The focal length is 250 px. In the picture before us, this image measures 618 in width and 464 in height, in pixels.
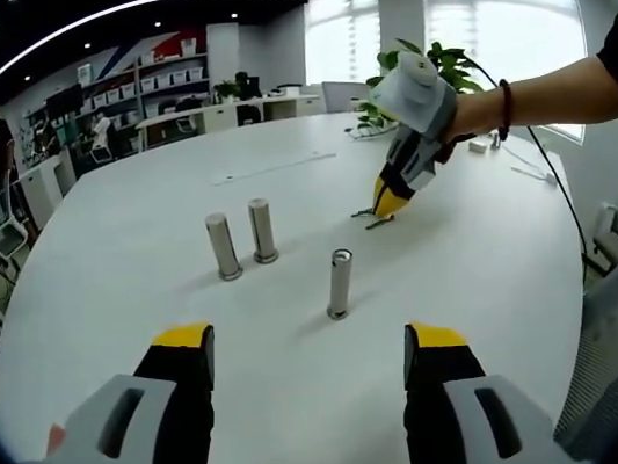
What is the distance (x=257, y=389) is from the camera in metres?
0.14

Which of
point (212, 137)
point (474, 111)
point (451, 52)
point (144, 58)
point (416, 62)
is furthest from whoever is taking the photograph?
point (144, 58)

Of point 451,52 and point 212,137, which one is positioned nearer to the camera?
point 451,52

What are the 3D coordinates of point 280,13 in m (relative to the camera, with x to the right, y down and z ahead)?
(-0.621, -4.883, 3.848)

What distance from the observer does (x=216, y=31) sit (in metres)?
3.82

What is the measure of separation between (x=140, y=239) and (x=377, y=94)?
1.143 feet

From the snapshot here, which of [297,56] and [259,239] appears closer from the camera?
[259,239]

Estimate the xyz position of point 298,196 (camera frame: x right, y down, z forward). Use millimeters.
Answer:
(-16, -54, 375)

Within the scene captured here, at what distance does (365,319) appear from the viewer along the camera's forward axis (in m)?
0.19

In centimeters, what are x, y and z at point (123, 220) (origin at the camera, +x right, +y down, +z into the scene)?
(-31.3, -1.4, 32.9)

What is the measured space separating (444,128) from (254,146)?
0.54m

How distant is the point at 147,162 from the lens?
615 mm

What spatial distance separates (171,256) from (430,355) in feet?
0.91

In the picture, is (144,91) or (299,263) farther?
(144,91)

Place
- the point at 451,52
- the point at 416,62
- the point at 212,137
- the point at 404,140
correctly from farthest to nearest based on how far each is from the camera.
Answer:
the point at 212,137 > the point at 451,52 > the point at 404,140 > the point at 416,62

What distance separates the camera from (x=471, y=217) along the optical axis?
316mm

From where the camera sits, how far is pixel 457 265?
23.5cm

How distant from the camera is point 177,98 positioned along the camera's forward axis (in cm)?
403.5

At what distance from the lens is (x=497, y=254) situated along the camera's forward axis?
24.1cm

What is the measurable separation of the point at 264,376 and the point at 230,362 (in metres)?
0.03

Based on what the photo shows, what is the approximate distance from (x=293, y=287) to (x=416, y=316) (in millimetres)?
114

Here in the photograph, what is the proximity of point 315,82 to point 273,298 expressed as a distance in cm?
464.5

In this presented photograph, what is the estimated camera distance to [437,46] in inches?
22.41
